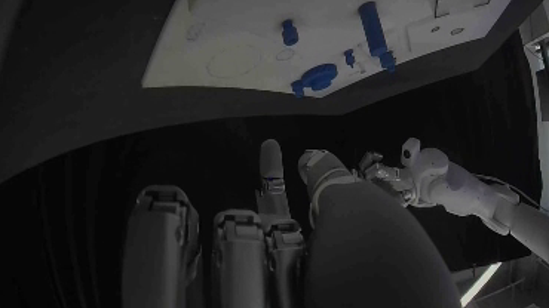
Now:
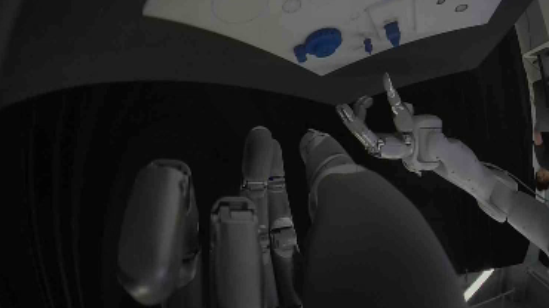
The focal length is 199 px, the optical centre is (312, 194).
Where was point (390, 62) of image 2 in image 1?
[388, 78]
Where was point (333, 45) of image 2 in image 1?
[329, 79]
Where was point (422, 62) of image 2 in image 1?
[420, 73]
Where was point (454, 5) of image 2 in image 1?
[449, 29]
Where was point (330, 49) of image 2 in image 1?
[326, 83]
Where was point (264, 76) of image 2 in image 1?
[264, 106]
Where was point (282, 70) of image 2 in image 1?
[281, 99]
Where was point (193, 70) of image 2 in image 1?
[195, 114]
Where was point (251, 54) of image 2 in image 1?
[250, 93]
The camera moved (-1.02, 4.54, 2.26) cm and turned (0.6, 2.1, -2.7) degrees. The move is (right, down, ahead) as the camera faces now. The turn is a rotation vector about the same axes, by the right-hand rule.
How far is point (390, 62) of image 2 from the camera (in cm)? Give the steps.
Same point in image 1: (388, 78)
Lens distortion: too large to triangulate
Estimated depth ≈ 45.3 cm
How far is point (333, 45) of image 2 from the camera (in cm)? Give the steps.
Same point in image 1: (329, 79)
Lens distortion: too large to triangulate
Estimated depth ≈ 27.9 cm
